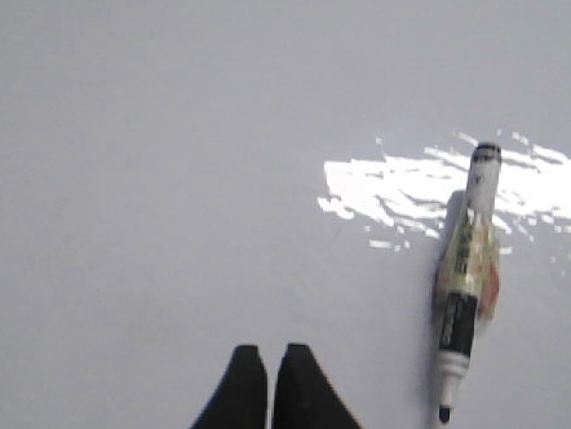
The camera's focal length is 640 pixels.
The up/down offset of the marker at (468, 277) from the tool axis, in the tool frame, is 63 mm down.
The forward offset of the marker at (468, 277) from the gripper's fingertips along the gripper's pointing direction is 171 mm.
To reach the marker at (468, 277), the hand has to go right.
